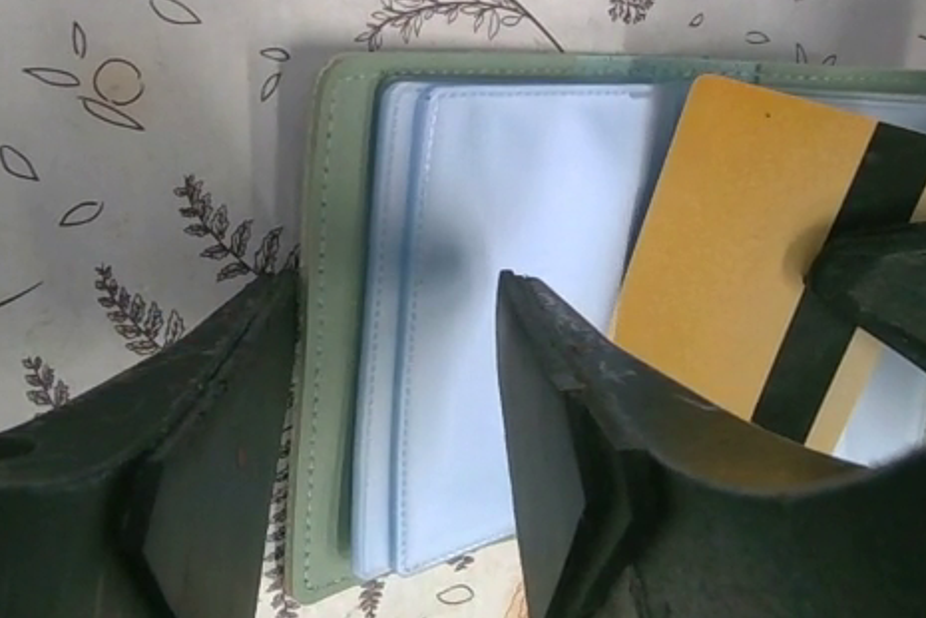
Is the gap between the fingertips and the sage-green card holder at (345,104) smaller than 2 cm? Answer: no
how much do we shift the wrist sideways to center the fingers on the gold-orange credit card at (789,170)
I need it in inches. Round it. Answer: 3 right
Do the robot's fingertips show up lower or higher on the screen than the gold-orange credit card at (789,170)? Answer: lower
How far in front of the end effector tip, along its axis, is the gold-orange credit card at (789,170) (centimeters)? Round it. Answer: 3
